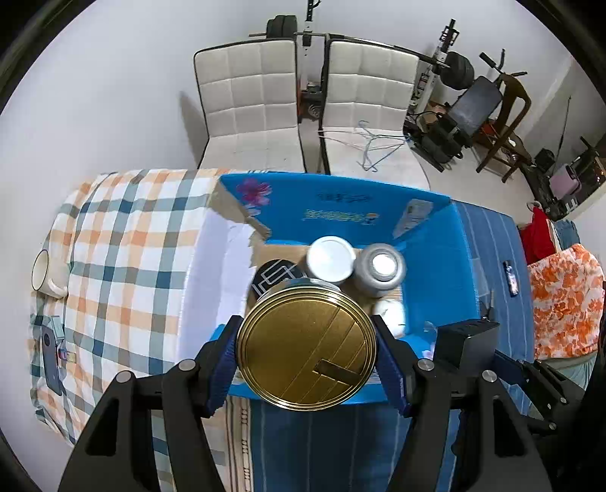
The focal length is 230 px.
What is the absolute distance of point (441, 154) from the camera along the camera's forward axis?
1.33 meters

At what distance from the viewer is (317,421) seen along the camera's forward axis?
0.26 metres

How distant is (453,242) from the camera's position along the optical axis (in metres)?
0.26

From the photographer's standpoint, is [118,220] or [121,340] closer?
[121,340]

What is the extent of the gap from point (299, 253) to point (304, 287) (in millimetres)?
256

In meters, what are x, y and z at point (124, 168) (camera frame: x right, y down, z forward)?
(-0.601, -0.297, 0.560)

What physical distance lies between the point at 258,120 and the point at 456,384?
3.371 ft

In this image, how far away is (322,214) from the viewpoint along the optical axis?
1.029ft

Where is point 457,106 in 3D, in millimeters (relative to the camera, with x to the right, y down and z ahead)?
(1097, -1084, 1128)

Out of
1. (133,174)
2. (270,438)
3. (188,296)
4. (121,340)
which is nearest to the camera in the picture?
(188,296)

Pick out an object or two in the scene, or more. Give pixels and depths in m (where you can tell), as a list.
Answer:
- gold tin (307,346): 0.093 m
- white mug (44,273)
- blue box (341,201): 0.296 m
- checked cloth (125,242): 0.341 m

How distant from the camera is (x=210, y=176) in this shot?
1.318ft

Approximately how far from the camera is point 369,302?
323 mm

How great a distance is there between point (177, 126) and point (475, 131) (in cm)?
184.5

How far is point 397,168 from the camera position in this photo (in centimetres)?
82.3

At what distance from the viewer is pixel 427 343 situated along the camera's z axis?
0.877 ft

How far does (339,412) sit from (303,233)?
10.43 inches

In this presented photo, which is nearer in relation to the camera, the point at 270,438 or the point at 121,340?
the point at 270,438
